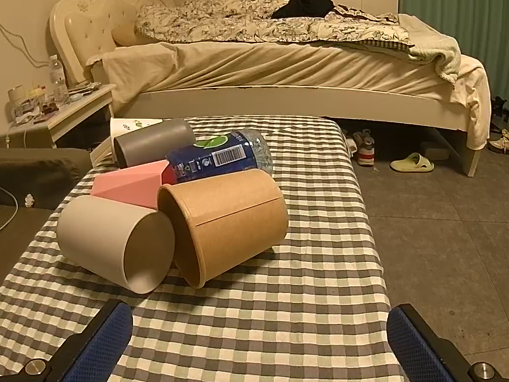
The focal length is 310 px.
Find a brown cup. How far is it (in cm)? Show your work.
Pixel: (226, 220)
Endpoints: (213, 177), (239, 264)
Span in pixels = sqrt((239 - 213)^2 + (264 - 177)^2) = 91 px
Physical span ≈ 7.0 cm
Depth = focal length * physical span / span in pixels = 310 * 7.0 / 91 = 23.8 cm
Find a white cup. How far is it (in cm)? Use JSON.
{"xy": [124, 242], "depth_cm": 20.7}
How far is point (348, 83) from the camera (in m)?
1.173
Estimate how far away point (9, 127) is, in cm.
86.0
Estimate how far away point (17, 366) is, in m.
0.173
